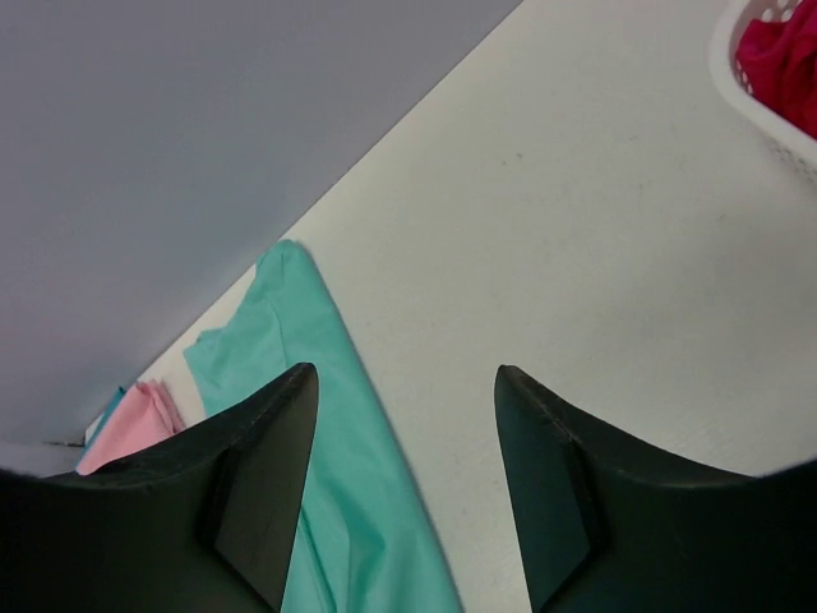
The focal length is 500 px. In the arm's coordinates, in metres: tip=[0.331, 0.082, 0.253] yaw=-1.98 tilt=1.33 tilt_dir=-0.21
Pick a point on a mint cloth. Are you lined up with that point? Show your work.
Mint cloth: at (367, 554)
Going straight down, the gripper lands at: (641, 446)
Gap right in the image ≈ -0.237 m
Gap up in the image ≈ -0.074 m
Image right, in the arm's axes = (cos(yaw), sin(yaw)) = (cos(-1.98), sin(-1.98)) = (-0.398, -0.917)
Image up, in the arm's axes = (-sin(yaw), cos(yaw)) = (0.917, -0.398)
Move = gap right × image right + gap up × image up = -0.237 × (-0.398, -0.917) + (-0.074) × (0.917, -0.398) = (0.026, 0.247) m
Target = tip + move = (0.331, 0.082) + (0.026, 0.247) = (0.357, 0.329) m
Distance to move = √(0.026² + 0.247²) = 0.248 m
Lined up (within 0.02 m)? 0.248 ≥ 0.02, so no
